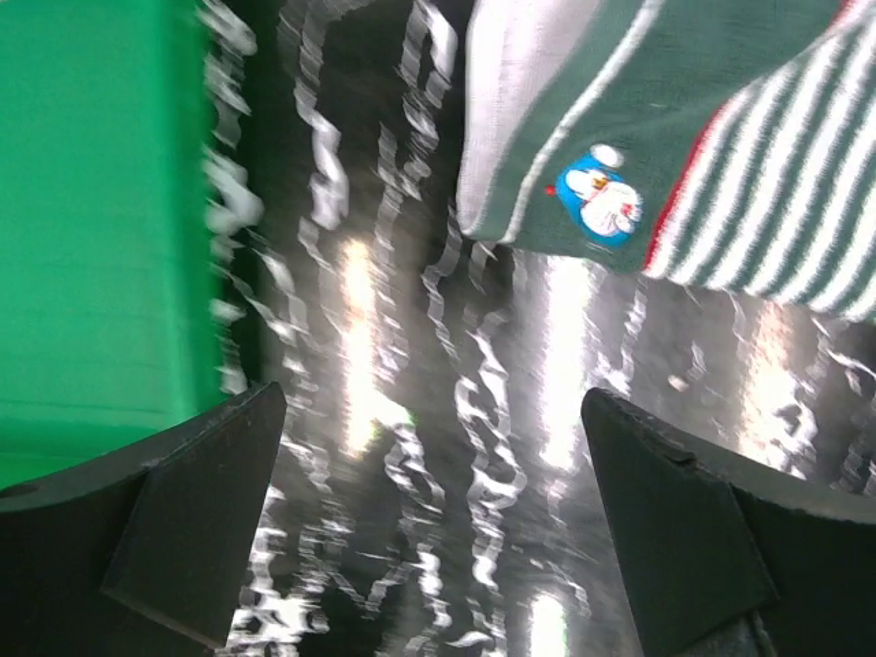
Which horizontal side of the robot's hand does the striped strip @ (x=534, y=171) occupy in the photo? Right.
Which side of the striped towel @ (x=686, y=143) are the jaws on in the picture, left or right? Left.
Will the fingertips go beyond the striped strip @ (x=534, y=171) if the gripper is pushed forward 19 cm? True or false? True.
